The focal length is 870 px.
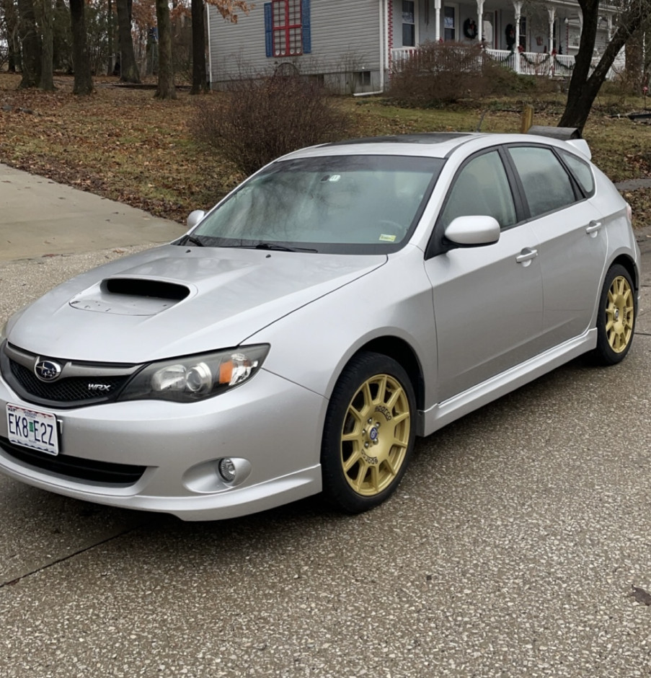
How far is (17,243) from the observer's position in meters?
10.3

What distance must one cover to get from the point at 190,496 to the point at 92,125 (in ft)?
58.4

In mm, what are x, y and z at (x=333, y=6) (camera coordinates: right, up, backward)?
(306, 12800, -33375)

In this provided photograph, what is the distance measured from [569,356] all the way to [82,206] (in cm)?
896

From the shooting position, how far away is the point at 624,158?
17594 mm

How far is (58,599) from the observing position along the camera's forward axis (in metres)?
3.21

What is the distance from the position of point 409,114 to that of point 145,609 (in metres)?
22.0

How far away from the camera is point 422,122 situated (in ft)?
71.0

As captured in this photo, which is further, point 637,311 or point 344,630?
point 637,311

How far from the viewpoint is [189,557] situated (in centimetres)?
350

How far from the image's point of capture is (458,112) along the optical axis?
24.9m

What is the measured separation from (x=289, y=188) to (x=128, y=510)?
1998 mm

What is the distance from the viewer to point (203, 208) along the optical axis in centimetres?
1240

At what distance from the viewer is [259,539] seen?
362 centimetres

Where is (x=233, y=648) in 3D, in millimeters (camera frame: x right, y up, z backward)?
(-307, -1029, -2877)

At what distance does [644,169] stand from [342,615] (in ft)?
51.0

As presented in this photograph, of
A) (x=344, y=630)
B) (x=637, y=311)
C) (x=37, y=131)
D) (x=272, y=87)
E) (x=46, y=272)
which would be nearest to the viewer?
(x=344, y=630)

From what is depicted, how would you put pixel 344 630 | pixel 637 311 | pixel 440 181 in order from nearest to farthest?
pixel 344 630 → pixel 440 181 → pixel 637 311

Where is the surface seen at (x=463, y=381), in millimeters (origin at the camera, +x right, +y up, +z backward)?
(687, -214, -4320)

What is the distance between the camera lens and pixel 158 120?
2112cm

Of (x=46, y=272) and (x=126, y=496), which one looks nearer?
(x=126, y=496)

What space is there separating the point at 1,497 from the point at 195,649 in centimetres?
168

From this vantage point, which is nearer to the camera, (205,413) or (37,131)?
(205,413)
